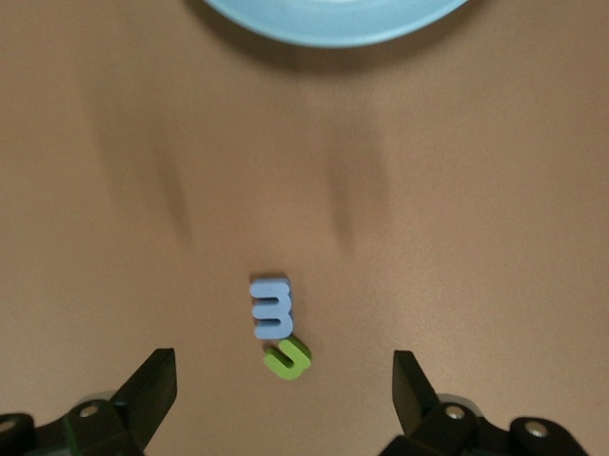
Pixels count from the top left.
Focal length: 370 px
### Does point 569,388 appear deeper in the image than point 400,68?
yes

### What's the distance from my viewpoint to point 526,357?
about 22.2 cm

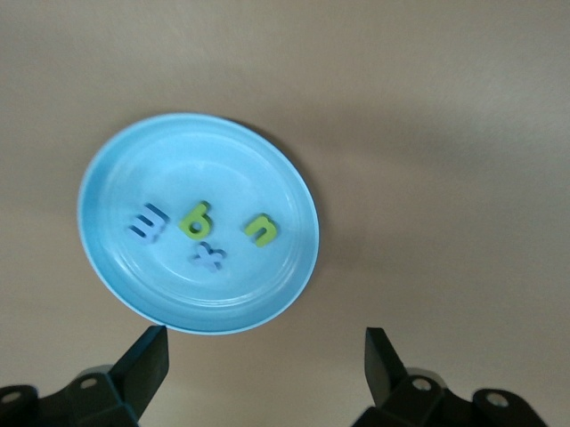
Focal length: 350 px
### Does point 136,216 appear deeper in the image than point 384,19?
yes

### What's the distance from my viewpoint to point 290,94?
about 26.8 cm

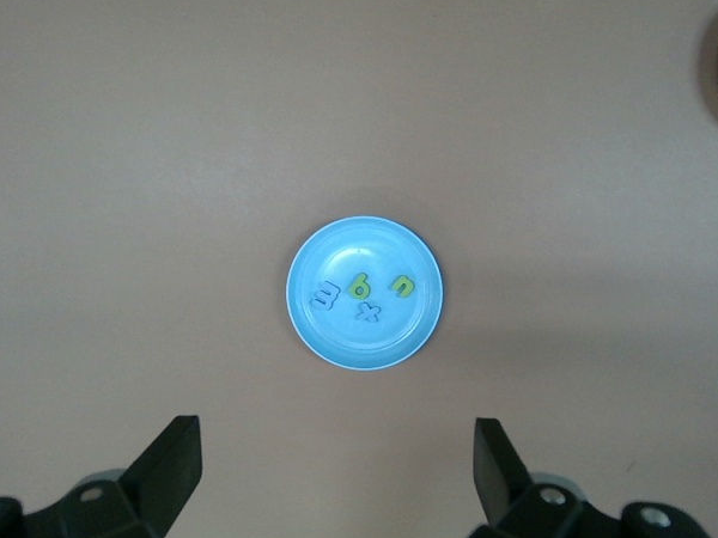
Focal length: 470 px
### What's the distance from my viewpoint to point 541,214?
about 59.8 cm

